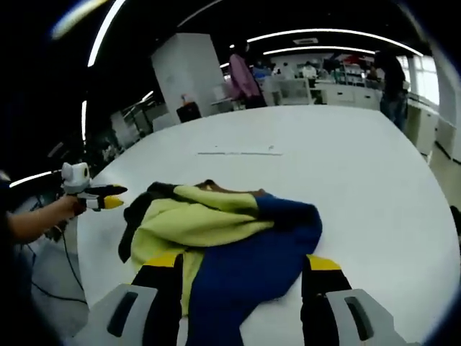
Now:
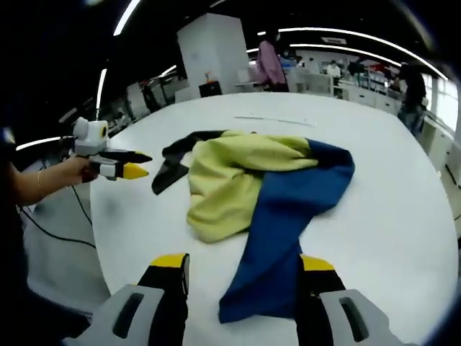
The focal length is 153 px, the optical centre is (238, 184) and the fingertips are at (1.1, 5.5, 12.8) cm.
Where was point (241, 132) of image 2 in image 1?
[190, 190]
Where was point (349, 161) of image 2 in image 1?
[315, 220]
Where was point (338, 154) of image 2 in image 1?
[299, 212]
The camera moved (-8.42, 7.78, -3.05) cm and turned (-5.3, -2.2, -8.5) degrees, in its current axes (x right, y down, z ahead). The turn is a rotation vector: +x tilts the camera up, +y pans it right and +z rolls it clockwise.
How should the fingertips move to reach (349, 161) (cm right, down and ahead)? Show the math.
In image 1: (315, 220)
Lens distortion: too large to triangulate
Depth: about 19.8 cm
Right of the camera: about 18.0 cm
Down from the camera: about -3.7 cm
From the fingertips = (right, down, depth) - fingertips = (18.0, -3.7, 19.8) - (1.1, 5.5, 12.8) = (16.9, -9.2, 7.0) cm
Between the fingers? no
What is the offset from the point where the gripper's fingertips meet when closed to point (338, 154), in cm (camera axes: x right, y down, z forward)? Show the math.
In image 1: (299, 212)
Lens distortion: too large to triangulate
Depth: about 20.7 cm
Right of the camera: about 16.2 cm
Down from the camera: about -4.9 cm
From the fingertips = (right, down, depth) - fingertips = (16.2, -4.9, 20.7) - (1.1, 5.5, 12.8) = (15.1, -10.4, 7.9) cm
Between the fingers? no
